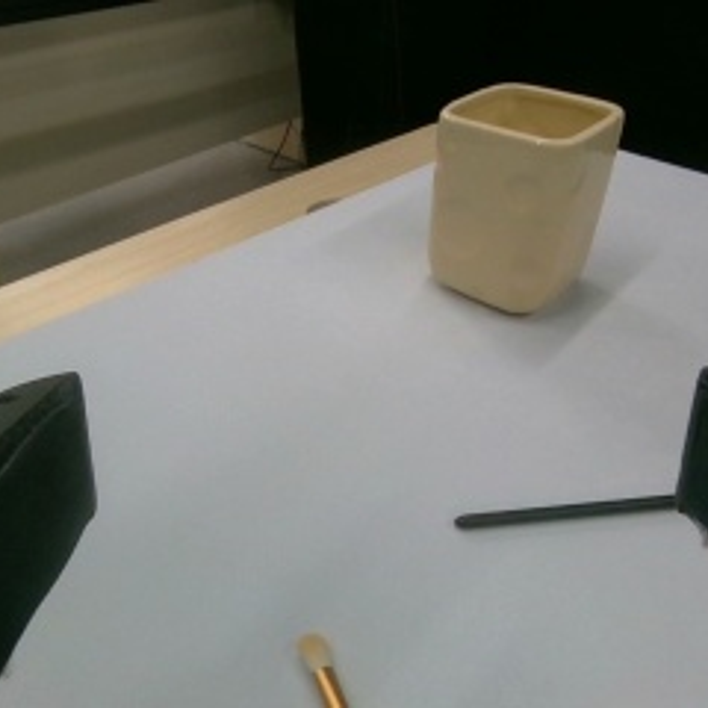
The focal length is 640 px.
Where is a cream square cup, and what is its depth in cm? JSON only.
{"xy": [526, 193], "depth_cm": 33.4}
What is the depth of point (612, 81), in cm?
83.1
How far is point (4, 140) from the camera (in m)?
1.336
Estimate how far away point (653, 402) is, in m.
0.327
